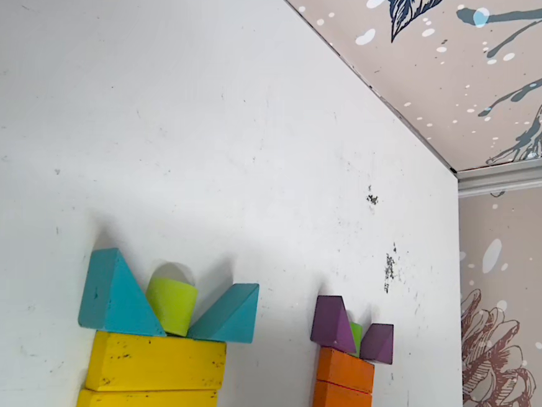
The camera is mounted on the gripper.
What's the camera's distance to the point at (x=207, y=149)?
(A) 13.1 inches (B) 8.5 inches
(A) 13.1 inches

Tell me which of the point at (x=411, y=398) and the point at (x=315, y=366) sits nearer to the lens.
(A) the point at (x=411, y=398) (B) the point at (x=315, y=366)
(B) the point at (x=315, y=366)

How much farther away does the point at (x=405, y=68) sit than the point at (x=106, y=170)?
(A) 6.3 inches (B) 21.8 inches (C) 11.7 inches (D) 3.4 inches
(C) 11.7 inches

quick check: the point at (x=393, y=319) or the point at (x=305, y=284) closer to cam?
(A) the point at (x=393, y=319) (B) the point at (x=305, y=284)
(B) the point at (x=305, y=284)

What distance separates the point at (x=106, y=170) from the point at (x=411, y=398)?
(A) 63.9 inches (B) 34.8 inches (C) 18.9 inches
(C) 18.9 inches

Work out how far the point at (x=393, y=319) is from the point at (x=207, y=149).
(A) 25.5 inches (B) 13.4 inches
(B) 13.4 inches

